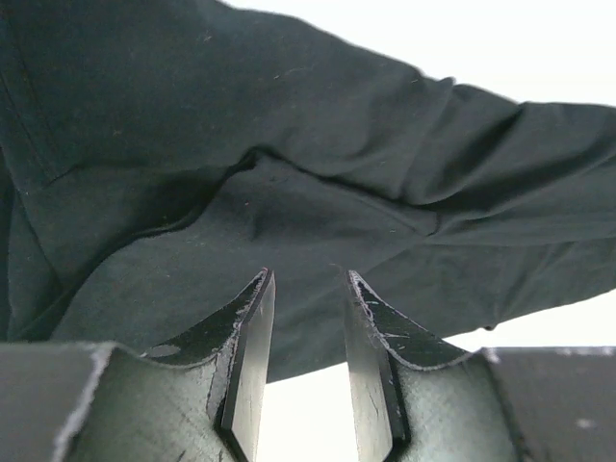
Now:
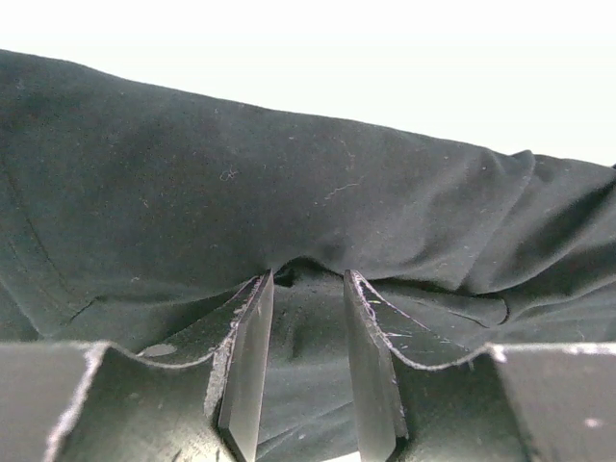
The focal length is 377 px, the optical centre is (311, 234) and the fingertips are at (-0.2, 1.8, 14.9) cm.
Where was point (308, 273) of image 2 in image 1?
[268, 156]
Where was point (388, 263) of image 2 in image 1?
[336, 153]
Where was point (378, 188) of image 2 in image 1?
[327, 76]
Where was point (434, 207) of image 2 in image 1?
[374, 105]
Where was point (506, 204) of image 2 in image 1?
[434, 112]
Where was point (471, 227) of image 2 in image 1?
[405, 127]
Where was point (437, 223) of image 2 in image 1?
[377, 121]
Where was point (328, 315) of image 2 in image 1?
[286, 206]
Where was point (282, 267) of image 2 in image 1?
[246, 153]
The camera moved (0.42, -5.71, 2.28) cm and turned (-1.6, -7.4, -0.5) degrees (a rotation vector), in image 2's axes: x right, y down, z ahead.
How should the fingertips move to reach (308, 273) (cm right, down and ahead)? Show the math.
Same point in image 1: (268, 156)
Lens distortion: small
Without the rotation = (268, 156) rotated by (1.6, 7.4, 0.5) degrees = (317, 145)
Parallax in y = 145 − 273 = -128 px
Pixels from centre = 145 − 234 = -89 px
Depth = (focal length × move down − pixels from centre × move ahead) / parallax = (377 × (-5.71) − (-89) × 2.28) / (-128) = (-2152.67 − (-202.92)) / (-128) = -1949.75 / (-128) = 15.2 cm
Right of the camera = (x − centre x) × depth / focal length = (308 − 311) × 15.2 / 377 = -0.1 cm
Down from the camera = (y − centre y) × depth / focal length = (273 − 234) × 15.2 / 377 = 1.6 cm
Offset = (right, down, depth) − fingertips = (-0.1, 1.6, 15.2) − (-0.2, 1.8, 14.9) = (0.1, -0.2, 0.3) cm
If I closed now, would that point be between the fingertips? yes
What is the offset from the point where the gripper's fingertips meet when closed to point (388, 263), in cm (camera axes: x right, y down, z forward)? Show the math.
Same point in image 1: (336, 153)
Lens distortion: small
Without the rotation = (336, 153) rotated by (1.6, 7.4, 0.5) degrees = (387, 141)
Parallax in y = 141 − 263 = -122 px
Pixels from centre = 141 − 234 = -93 px
Depth = (focal length × move down − pixels from centre × move ahead) / parallax = (377 × (-5.71) − (-93) × 2.28) / (-122) = (-2152.67 − (-212.04)) / (-122) = -1940.63 / (-122) = 15.9 cm
Right of the camera = (x − centre x) × depth / focal length = (388 − 311) × 15.9 / 377 = 3.2 cm
Down from the camera = (y − centre y) × depth / focal length = (263 − 234) × 15.9 / 377 = 1.2 cm
Offset = (right, down, depth) − fingertips = (3.2, 1.2, 15.9) − (-0.2, 1.8, 14.9) = (3.4, -0.6, 1.0) cm
If I closed now, would that point be between the fingertips? maybe
